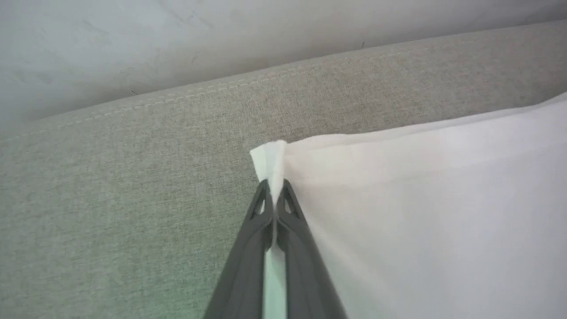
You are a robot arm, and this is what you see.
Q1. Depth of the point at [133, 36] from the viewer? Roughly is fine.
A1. I'd say 19 centimeters.

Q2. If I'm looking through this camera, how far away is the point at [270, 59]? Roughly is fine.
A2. Roughly 24 centimeters.

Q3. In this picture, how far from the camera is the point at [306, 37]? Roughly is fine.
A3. The point at [306, 37] sits about 22 centimeters away.

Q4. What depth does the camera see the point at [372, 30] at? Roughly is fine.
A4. It's about 23 centimeters away.

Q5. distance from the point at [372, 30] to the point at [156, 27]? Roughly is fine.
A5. Somewhere around 21 centimeters.

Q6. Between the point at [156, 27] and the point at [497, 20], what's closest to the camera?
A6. Closer: the point at [156, 27]

